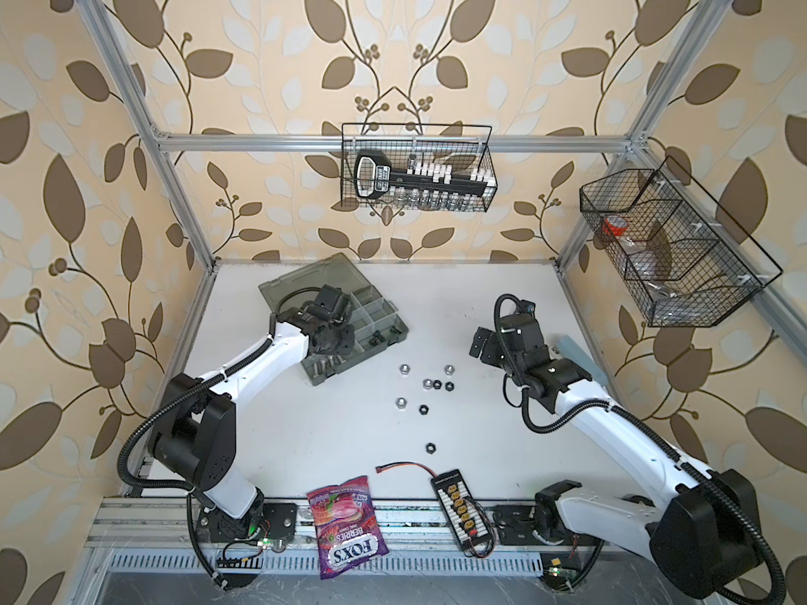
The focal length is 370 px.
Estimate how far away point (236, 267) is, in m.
1.229
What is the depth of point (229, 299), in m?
1.173
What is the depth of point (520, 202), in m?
1.089
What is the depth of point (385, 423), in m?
0.904
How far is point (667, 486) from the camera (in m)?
0.424
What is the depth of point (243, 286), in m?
1.175
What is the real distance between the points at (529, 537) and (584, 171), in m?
0.898
